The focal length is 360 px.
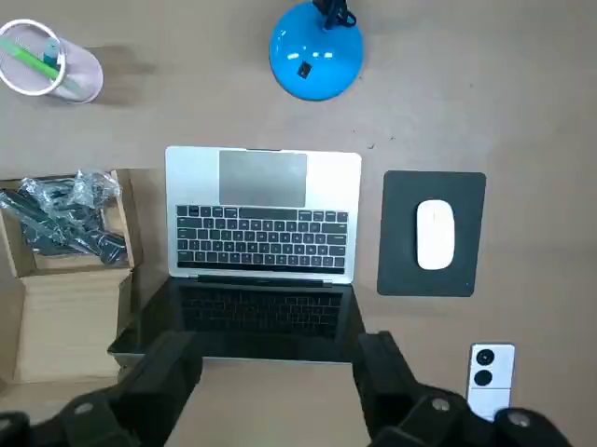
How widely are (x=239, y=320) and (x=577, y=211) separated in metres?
0.558

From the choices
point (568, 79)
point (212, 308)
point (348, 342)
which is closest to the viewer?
point (348, 342)

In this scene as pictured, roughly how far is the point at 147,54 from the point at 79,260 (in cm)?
34.7

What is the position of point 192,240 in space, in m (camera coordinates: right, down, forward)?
(-0.176, 0.022, 0.585)

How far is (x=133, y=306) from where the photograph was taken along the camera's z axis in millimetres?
611

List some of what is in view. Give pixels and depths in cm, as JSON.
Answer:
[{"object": "open laptop", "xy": [262, 216], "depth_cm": 57.7}]

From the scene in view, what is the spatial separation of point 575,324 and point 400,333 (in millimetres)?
298

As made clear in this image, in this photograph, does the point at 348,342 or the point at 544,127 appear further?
the point at 544,127

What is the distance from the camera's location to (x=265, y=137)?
0.560m

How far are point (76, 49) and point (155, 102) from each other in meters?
0.117

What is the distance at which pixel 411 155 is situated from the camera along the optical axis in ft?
1.850

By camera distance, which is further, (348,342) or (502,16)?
(502,16)

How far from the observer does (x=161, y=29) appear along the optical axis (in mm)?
534

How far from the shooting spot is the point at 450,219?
1.834 feet

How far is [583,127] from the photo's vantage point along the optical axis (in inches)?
21.82

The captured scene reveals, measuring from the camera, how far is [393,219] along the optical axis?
582 millimetres

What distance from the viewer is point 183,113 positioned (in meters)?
0.555

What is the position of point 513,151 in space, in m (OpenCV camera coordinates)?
(0.333, -0.120, 0.562)
